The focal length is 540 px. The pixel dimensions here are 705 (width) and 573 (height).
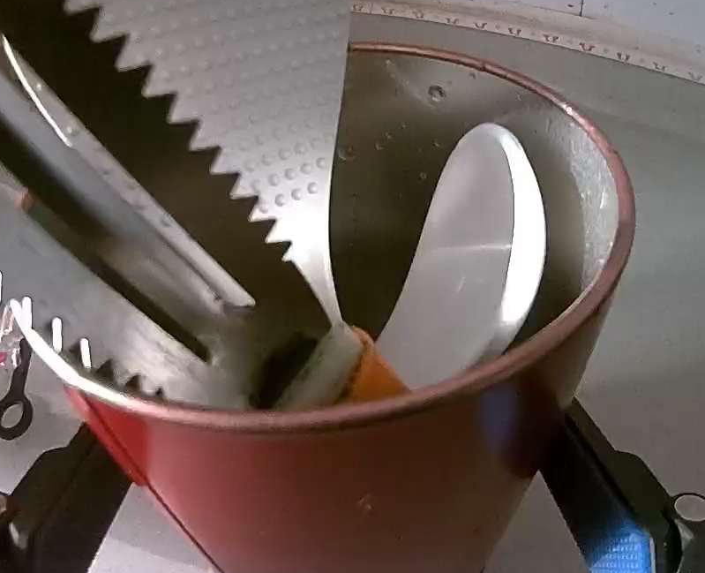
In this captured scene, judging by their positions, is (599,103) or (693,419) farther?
(599,103)

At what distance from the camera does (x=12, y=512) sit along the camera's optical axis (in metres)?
0.063

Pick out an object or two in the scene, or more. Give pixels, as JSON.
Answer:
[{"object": "white spoon", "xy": [465, 256]}, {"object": "red cup", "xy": [350, 495]}, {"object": "serrated metal spatula", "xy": [7, 116]}]

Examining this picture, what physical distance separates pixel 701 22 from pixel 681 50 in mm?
27

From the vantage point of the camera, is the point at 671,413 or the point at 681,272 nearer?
the point at 671,413

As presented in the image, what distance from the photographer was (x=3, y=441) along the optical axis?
166 millimetres

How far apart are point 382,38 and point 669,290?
29.4 centimetres

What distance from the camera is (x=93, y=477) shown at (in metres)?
0.077

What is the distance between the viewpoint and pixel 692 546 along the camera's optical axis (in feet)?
0.192

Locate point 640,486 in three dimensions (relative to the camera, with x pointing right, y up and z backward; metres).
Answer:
(0.046, -0.033, -0.074)

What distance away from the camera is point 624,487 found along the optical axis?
74 millimetres

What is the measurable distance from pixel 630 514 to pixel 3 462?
0.631 feet

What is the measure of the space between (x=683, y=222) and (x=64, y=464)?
28.7 cm

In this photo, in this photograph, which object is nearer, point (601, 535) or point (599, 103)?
point (601, 535)

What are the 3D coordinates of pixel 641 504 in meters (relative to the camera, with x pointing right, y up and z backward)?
(0.045, -0.034, -0.070)

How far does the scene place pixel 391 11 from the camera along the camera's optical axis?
393 millimetres

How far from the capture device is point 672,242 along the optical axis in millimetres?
238

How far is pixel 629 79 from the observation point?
32.5 cm
